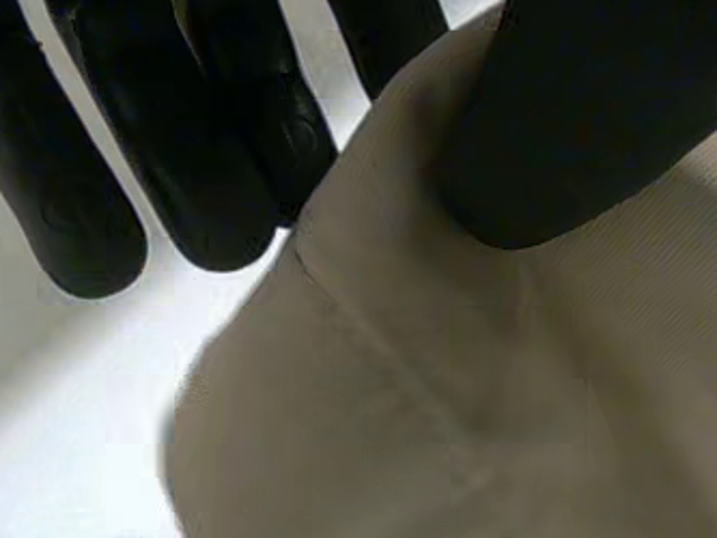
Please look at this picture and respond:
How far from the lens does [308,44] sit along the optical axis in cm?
73.5

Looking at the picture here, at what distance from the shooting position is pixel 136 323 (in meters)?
0.672

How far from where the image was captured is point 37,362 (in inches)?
26.98

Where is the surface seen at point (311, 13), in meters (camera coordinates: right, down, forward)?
(-0.042, -0.220, 0.730)

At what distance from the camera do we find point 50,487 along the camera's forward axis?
0.536 meters

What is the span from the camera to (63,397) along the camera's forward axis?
2.110 feet

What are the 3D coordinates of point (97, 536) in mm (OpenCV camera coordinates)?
(-144, 148, 456)

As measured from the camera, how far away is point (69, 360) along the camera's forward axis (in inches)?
27.20

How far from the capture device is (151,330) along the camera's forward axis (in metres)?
0.645

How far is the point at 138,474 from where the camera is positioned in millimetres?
482

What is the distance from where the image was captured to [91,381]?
0.634 m
